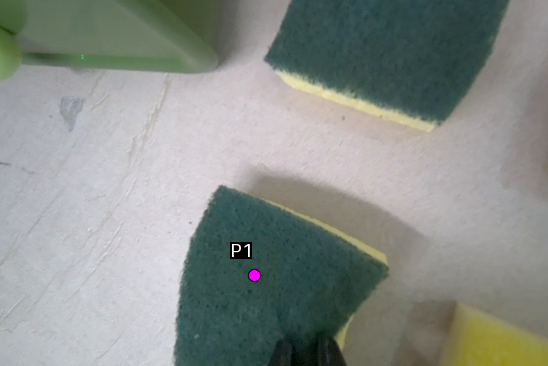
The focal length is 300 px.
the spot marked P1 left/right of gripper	Left.
